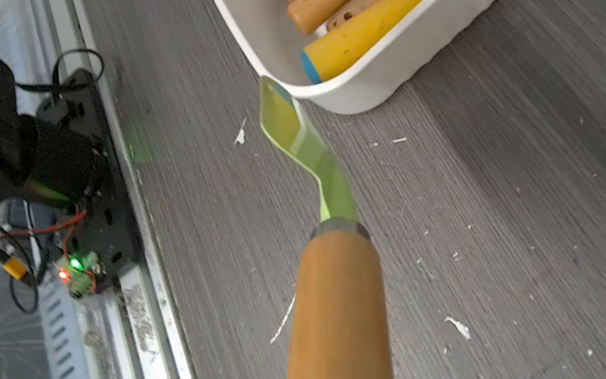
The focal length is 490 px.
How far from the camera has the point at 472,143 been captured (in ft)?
0.934

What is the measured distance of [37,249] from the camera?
0.436 meters

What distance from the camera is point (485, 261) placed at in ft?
0.875

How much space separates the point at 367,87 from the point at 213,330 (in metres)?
0.192

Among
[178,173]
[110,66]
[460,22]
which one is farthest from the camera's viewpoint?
[110,66]

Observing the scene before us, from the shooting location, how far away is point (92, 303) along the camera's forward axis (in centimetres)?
41.6

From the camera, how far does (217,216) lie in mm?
375

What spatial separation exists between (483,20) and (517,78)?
1.75 inches

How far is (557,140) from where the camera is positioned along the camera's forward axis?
0.853 ft

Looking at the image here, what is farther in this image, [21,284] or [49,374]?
[21,284]

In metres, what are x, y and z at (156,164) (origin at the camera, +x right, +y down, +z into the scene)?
(-0.119, -0.020, 0.419)

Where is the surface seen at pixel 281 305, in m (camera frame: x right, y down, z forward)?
(-0.013, 0.071, 0.330)

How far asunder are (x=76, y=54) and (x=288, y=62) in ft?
0.923

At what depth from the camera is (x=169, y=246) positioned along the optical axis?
393 millimetres

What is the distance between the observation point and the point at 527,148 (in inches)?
10.55

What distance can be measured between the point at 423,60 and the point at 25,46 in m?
0.449

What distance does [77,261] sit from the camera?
41.7 centimetres

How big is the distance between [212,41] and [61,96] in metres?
0.162

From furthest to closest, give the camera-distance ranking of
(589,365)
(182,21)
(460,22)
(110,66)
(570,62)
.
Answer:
(110,66)
(182,21)
(460,22)
(570,62)
(589,365)

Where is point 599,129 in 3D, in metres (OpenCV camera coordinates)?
(0.162, -0.031, 0.250)

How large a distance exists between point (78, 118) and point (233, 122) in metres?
0.167

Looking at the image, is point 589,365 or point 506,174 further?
point 506,174
